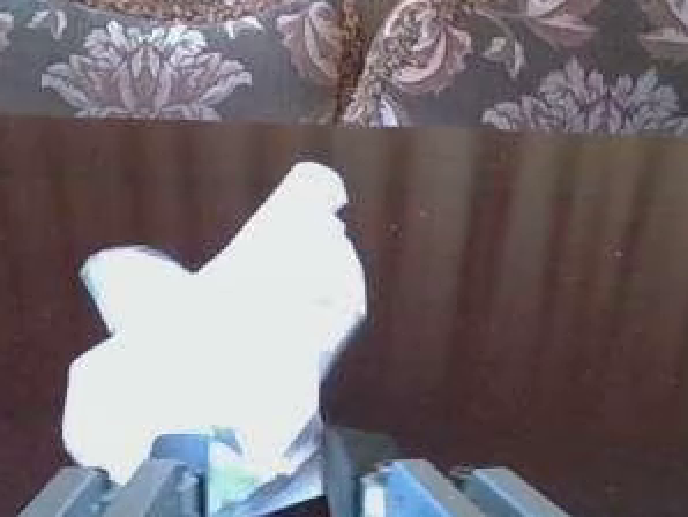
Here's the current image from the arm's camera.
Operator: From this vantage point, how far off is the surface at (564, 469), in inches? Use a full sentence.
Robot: Looking through the camera, the surface at (564, 469) is about 9.3 inches away.
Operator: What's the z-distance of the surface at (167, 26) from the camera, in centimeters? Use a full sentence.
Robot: In this image, the depth of the surface at (167, 26) is roughly 137.1 centimeters.
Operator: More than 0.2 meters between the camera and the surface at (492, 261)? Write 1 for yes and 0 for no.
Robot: 1
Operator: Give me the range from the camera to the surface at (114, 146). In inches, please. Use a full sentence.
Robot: The distance between the lens and the surface at (114, 146) is 16.3 inches.
